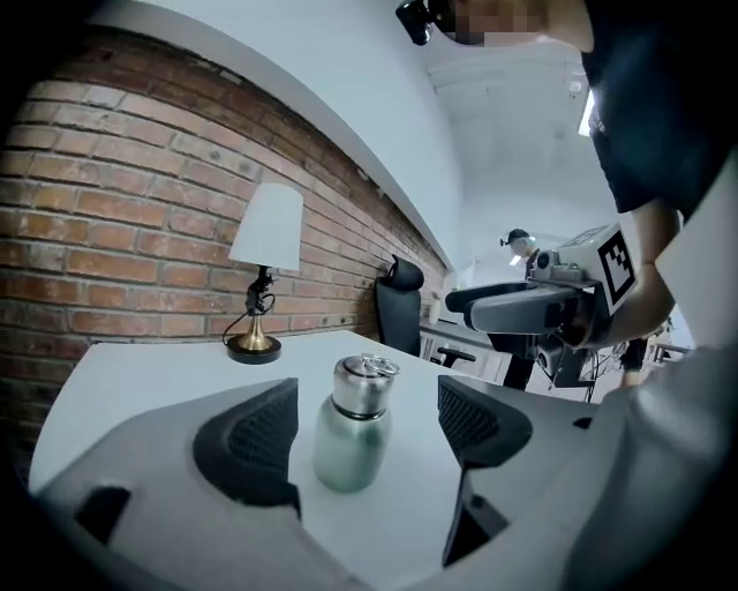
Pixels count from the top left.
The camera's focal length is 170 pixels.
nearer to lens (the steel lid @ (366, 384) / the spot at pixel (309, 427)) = steel lid @ (366, 384)
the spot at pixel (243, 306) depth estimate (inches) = 15.8
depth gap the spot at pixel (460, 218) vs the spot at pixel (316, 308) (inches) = 66.9
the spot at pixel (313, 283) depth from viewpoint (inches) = 23.1
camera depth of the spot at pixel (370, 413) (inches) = 4.7
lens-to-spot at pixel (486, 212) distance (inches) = 85.7
